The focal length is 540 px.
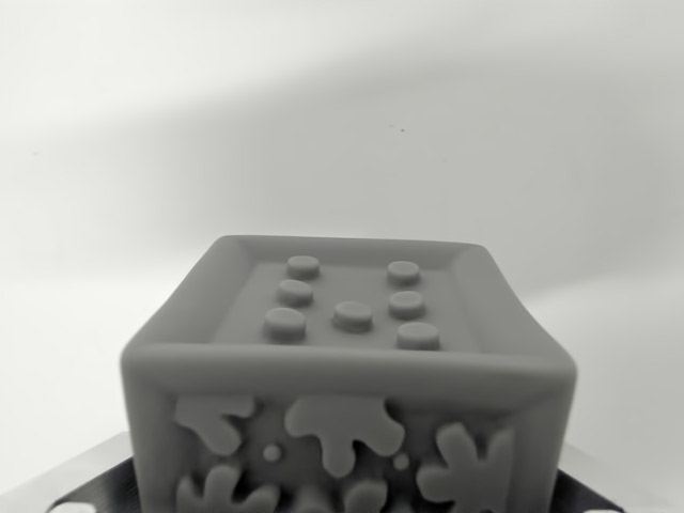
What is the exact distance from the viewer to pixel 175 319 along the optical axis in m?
0.077

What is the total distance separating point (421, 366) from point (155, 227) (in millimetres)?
128

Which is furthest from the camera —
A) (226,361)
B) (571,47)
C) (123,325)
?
(123,325)

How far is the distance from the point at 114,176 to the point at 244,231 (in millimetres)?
43

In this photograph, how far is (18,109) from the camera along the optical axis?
16.3cm

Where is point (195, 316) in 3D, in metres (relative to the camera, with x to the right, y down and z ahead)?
(-0.022, 0.008, 0.078)

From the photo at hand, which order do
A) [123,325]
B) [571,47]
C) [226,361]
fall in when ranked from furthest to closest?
1. [123,325]
2. [571,47]
3. [226,361]

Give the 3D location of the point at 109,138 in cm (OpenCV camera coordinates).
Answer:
(-7.3, -3.6, 16.5)

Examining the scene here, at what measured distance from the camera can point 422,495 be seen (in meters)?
0.076

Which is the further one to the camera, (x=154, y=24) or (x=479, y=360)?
(x=154, y=24)

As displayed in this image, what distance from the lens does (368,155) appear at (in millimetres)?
165

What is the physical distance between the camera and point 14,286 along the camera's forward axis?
0.589 ft

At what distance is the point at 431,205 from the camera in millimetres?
169

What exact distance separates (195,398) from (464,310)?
0.146 feet

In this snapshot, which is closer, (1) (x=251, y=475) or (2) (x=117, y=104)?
(1) (x=251, y=475)

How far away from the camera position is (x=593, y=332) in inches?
7.10

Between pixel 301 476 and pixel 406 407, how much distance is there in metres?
0.018

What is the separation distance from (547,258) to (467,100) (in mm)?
56

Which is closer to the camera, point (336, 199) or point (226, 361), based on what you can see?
point (226, 361)

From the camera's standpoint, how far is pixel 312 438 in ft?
0.238

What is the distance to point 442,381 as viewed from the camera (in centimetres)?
6.9

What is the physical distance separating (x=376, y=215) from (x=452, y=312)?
86mm

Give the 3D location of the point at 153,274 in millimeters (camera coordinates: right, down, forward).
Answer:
(-64, 5, 177)
